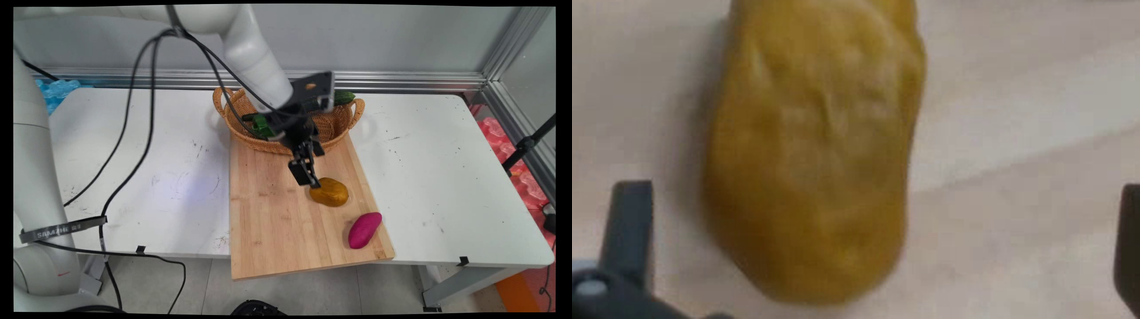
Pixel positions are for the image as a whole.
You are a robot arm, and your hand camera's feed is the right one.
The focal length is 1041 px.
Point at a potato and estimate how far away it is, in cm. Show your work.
Position in the image: (819, 119)
Endpoints: (710, 112), (910, 138)
Size in pixels = sqrt((910 - 710)^2 + (138 - 112)^2) = 202 px
Physical size: about 5.2 cm
Depth = focal length * physical size / size in pixels = 1041 * 5.2 / 202 = 26.8 cm
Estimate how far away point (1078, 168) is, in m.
0.305
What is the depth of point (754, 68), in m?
0.268
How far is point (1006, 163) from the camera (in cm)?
30.5
